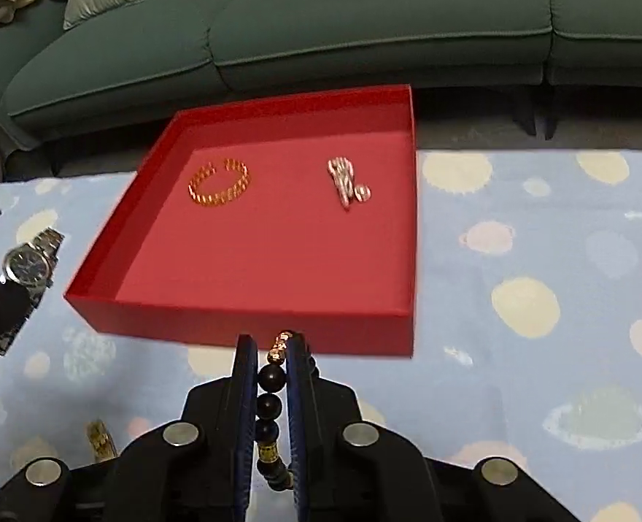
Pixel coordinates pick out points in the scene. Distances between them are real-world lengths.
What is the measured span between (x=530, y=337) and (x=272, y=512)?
181 mm

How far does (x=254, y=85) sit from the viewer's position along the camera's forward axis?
2.981 feet

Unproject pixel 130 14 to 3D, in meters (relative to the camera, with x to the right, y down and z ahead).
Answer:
(-0.496, -0.656, 0.991)

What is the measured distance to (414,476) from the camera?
0.07 m

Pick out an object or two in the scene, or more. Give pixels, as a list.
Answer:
- dark bead bracelet (271, 399)

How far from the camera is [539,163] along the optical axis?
349 millimetres

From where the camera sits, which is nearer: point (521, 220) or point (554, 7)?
point (521, 220)

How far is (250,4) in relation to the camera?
2.799 feet

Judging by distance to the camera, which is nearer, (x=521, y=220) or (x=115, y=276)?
(x=521, y=220)

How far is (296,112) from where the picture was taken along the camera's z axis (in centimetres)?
41.4

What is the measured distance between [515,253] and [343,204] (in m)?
0.14

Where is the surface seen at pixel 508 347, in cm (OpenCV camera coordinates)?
(11.5, 5.3, 25.5)

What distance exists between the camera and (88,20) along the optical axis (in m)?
1.11

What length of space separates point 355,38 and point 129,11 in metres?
0.70

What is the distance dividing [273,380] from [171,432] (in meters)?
0.05

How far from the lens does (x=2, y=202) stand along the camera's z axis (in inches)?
19.86

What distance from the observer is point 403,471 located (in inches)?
2.64

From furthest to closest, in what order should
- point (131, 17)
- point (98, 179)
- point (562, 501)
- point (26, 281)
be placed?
point (131, 17)
point (98, 179)
point (562, 501)
point (26, 281)
